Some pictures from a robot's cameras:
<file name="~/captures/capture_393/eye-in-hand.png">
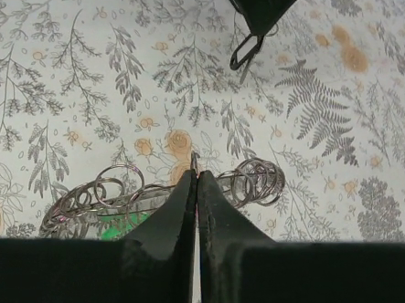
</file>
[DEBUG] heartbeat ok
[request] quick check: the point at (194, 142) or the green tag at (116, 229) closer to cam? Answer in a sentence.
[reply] The nearer one is the green tag at (116, 229).
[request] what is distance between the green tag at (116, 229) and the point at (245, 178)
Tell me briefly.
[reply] Approximately 14.6cm.
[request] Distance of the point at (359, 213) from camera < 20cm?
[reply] No
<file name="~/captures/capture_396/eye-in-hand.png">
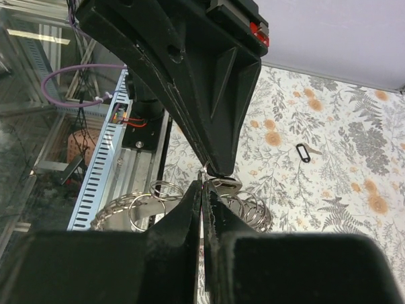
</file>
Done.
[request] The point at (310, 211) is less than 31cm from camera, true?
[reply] No
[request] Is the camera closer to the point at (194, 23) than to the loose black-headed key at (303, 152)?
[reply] Yes
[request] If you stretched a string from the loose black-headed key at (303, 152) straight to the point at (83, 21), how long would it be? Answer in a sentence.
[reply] The distance is about 55.2cm.
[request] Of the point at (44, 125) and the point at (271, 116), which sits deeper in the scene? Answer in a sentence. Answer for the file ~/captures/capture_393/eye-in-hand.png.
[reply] It would be the point at (271, 116).
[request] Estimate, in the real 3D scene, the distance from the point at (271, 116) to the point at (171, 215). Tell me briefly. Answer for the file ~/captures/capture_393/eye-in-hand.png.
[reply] Roughly 35.3cm in a straight line.
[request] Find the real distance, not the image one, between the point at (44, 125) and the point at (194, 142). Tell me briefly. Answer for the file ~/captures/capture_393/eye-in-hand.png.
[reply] roughly 15.2cm
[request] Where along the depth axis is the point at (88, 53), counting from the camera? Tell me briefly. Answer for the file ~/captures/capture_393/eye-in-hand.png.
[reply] 38.1cm from the camera.
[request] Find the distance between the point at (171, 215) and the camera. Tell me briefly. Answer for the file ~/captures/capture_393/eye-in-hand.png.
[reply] Maybe 9.6cm.
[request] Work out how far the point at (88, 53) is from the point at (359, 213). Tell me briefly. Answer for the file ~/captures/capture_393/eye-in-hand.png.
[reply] Roughly 36.2cm in a straight line.
